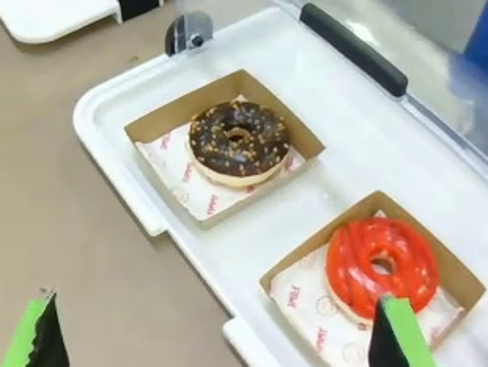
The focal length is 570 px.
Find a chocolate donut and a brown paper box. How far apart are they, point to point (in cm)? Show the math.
Chocolate donut: at (238, 140), depth ≈ 52.3 cm
Brown paper box: at (175, 114), depth ≈ 55.2 cm
Difference across the image ≈ 6.5 cm
Depth difference = 55.2 - 52.3 = 2.9 cm
Straight-line distance = √(difference across the image² + depth difference²) = √(6.5² + 2.9²) = 7.1 cm
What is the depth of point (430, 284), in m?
0.43
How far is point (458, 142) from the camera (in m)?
0.33
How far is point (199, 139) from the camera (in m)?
0.52
